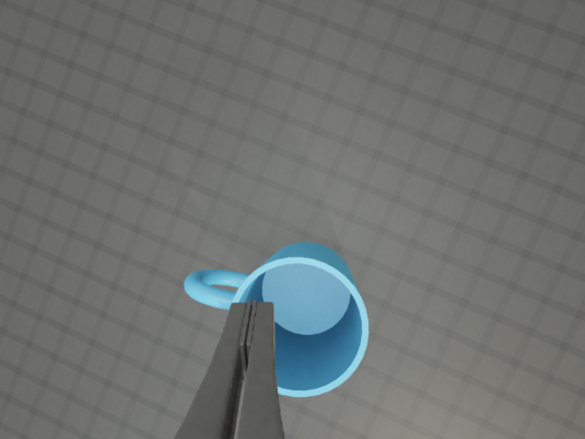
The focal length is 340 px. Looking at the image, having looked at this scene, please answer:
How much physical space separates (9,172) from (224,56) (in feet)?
0.622

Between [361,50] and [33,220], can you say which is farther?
[33,220]

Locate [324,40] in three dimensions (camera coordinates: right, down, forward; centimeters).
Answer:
(2.3, -12.5, 24.0)

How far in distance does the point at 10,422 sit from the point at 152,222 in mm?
198

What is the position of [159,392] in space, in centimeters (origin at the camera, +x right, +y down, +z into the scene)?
(-10.0, 13.1, 25.8)

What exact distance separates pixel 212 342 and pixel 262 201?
4.36 inches

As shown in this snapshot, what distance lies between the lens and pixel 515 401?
234 millimetres

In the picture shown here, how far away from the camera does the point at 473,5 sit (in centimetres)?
23.0

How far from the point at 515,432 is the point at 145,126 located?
1.112 ft

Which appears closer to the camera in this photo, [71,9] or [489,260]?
[489,260]

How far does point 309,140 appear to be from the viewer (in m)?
0.242

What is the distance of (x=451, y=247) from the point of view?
23.5cm

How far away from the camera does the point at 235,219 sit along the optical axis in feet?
0.817

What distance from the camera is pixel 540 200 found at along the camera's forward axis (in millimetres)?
229

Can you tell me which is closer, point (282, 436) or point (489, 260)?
point (282, 436)

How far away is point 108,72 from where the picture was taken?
25.5 centimetres

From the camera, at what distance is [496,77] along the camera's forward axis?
22.9cm
